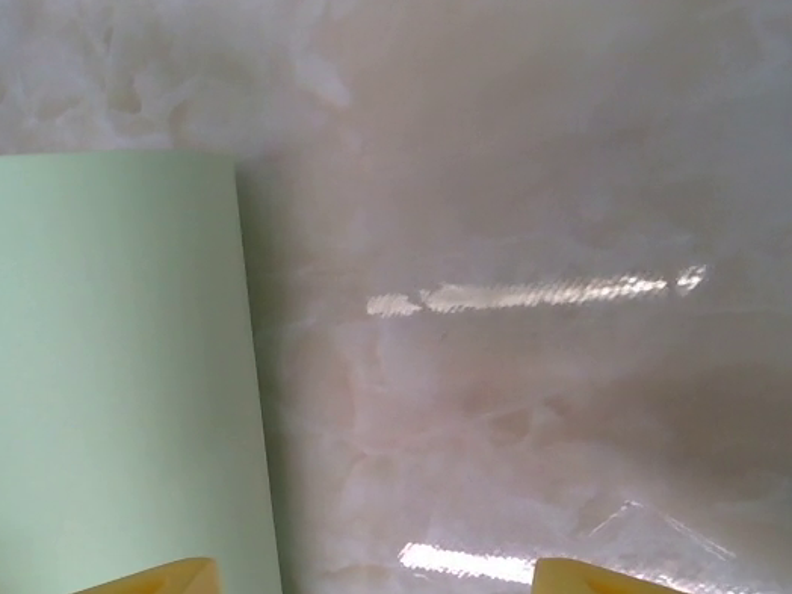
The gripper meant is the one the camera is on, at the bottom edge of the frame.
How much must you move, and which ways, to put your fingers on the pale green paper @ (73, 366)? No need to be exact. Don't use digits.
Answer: six centimetres to the left; two centimetres up; three centimetres forward
